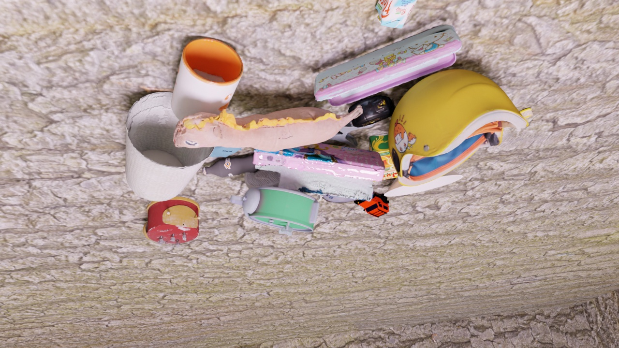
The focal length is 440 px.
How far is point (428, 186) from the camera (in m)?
0.97
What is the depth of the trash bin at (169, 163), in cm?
72.8
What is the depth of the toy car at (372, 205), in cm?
108.3
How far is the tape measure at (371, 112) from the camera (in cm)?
75.6
